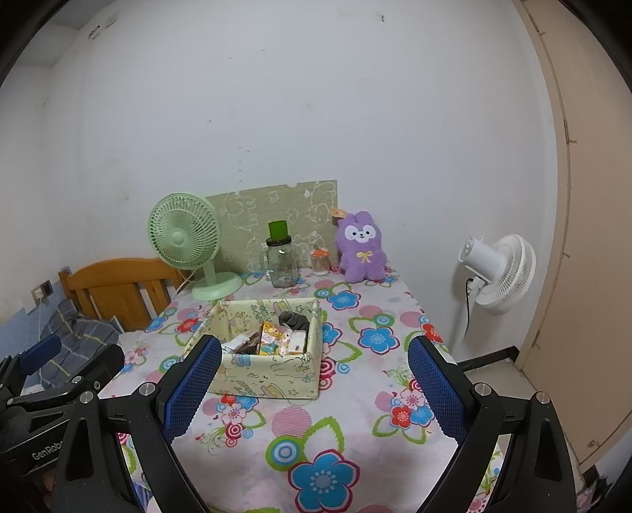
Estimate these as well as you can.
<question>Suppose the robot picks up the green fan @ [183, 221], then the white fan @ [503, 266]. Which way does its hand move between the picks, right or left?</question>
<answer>Right</answer>
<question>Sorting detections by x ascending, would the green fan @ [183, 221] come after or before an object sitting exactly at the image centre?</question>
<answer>Before</answer>
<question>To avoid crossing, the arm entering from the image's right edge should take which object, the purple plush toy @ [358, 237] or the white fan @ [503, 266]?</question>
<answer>The white fan</answer>
